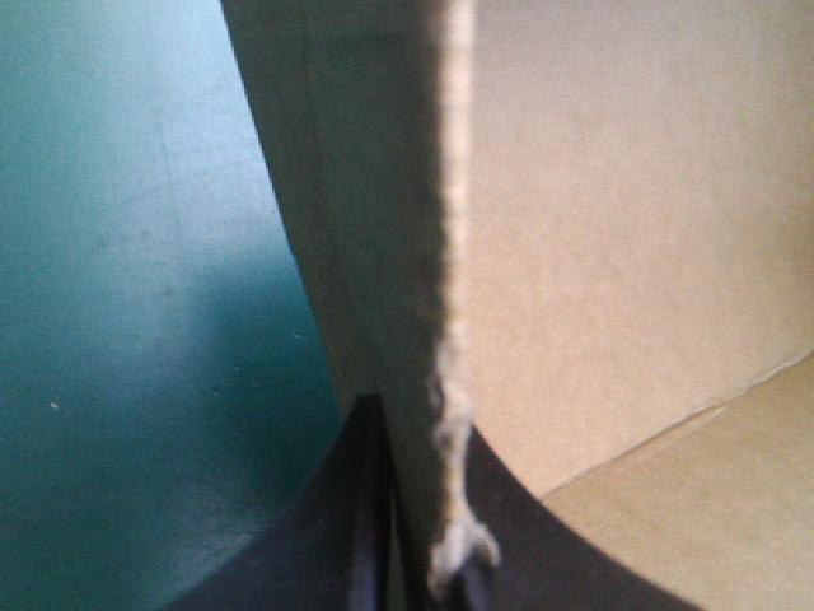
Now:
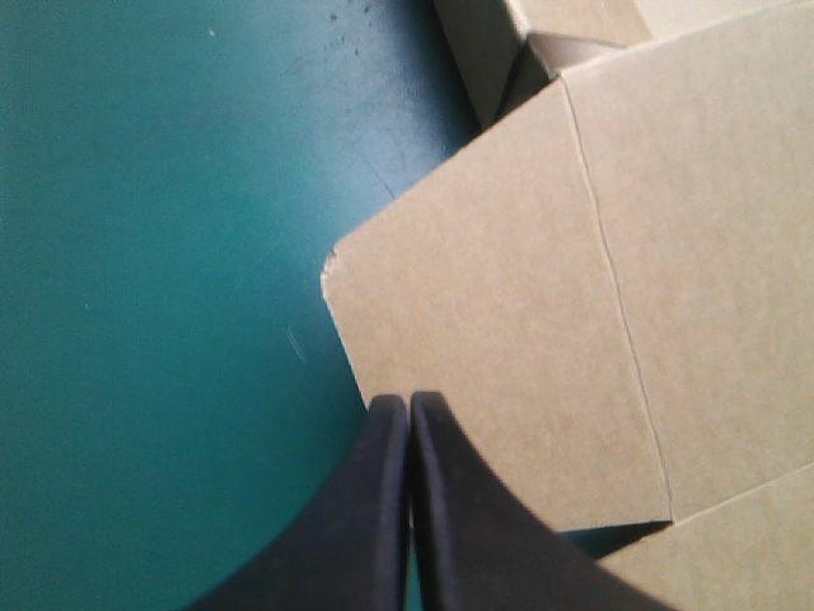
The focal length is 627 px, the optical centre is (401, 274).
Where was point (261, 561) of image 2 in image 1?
on the gripper
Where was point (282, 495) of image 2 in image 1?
out of view
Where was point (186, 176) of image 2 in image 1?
out of view
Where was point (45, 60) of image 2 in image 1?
out of view
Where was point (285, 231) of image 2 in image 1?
out of view
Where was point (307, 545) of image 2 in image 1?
on the gripper
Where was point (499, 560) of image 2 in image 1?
on the gripper
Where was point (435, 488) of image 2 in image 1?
on the gripper
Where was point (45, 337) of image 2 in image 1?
out of view
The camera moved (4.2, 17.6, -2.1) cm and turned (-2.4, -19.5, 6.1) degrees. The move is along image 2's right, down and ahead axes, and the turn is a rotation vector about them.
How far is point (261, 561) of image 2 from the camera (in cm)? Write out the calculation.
In image 1: it moves with the camera, so can't triangulate
Estimated depth ≈ 6.7 cm
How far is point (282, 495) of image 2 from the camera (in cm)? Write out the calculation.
In image 1: out of view, so can't triangulate
Estimated depth ≈ 27.6 cm
